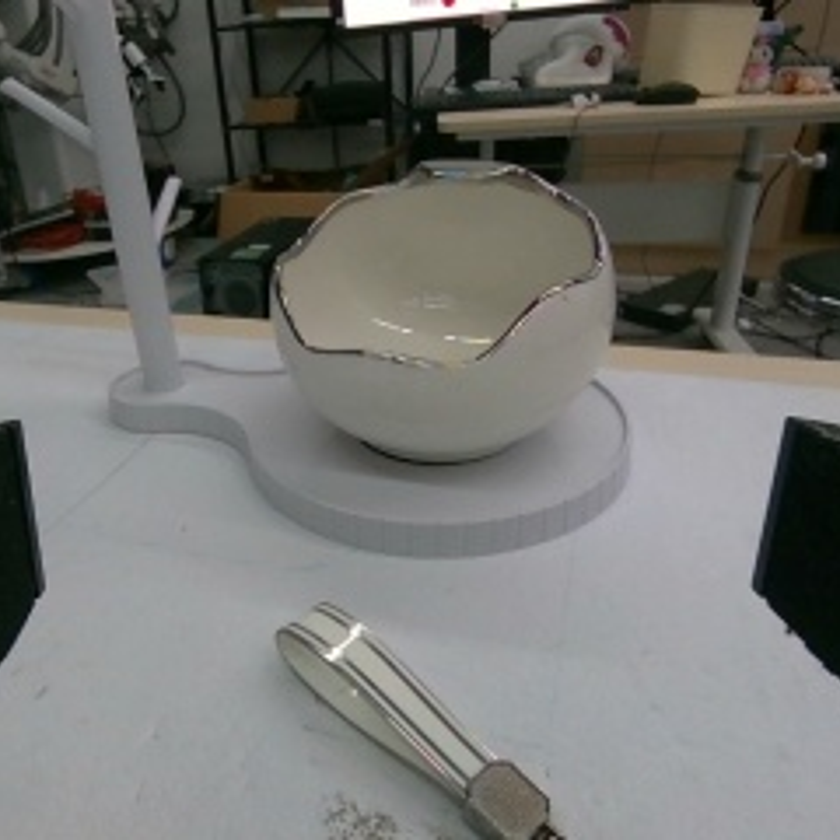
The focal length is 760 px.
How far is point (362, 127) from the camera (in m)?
3.035
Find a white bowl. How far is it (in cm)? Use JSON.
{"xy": [446, 278], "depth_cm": 35.0}
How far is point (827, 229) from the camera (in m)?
2.166
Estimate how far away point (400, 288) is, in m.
0.356
